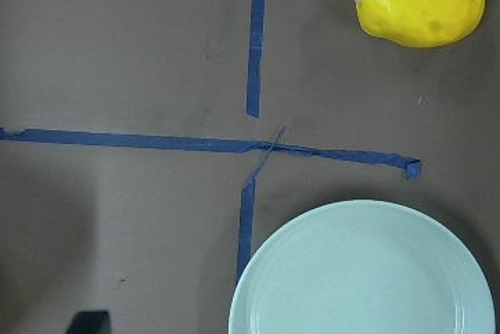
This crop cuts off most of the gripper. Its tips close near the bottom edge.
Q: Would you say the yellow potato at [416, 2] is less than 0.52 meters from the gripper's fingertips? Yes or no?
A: yes
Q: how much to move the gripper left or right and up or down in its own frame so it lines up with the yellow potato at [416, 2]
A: right by 0.096 meters; up by 0.091 meters
